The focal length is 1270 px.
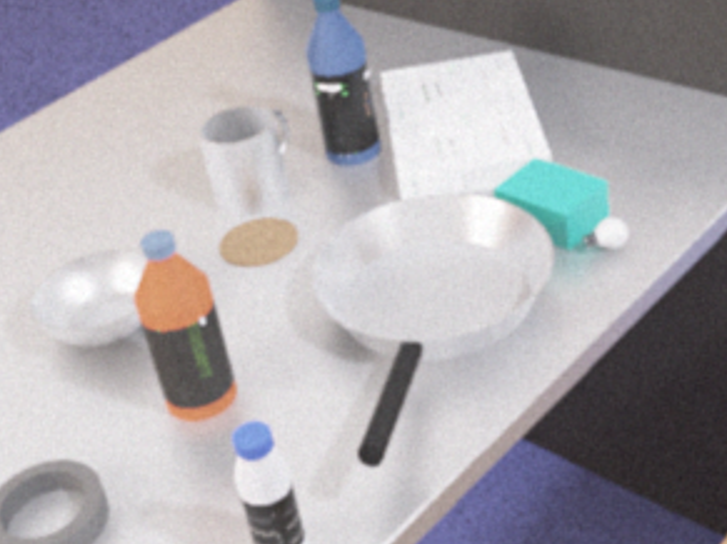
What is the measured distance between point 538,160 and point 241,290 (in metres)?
0.349

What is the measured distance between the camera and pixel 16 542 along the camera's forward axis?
1.065 meters

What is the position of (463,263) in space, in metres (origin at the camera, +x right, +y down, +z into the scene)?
(0.103, -0.010, 1.315)

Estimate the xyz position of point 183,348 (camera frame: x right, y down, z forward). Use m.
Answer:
(-0.160, 0.067, 1.136)

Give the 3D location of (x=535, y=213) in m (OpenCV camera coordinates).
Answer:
(0.178, -0.061, 1.314)

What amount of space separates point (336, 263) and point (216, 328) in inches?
7.75

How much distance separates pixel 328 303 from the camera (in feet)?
4.107

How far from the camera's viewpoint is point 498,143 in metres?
1.438

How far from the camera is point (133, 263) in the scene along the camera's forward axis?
134.9cm

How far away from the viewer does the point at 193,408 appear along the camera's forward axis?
117.8 centimetres

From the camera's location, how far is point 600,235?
1.288m

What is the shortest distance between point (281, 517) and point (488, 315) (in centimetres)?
34.0

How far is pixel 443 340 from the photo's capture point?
116.6 cm

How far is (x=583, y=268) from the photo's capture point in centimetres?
128.5

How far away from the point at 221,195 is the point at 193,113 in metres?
0.264

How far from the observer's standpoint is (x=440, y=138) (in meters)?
1.465

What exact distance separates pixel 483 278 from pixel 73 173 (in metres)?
0.592
